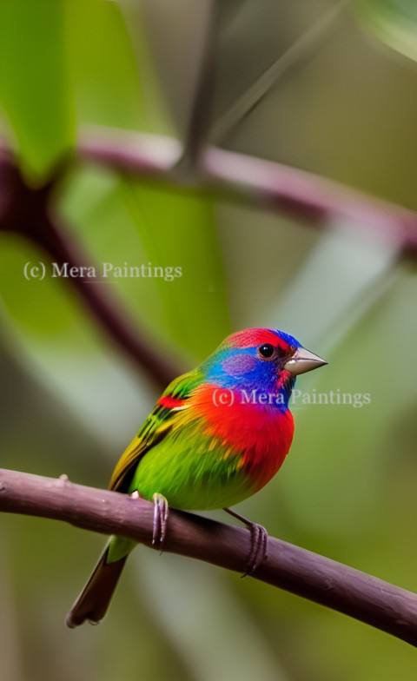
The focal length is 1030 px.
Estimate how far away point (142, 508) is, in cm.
31.9
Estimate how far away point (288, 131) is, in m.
0.373
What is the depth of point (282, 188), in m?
0.368
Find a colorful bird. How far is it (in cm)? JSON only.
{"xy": [207, 446], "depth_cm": 33.9}
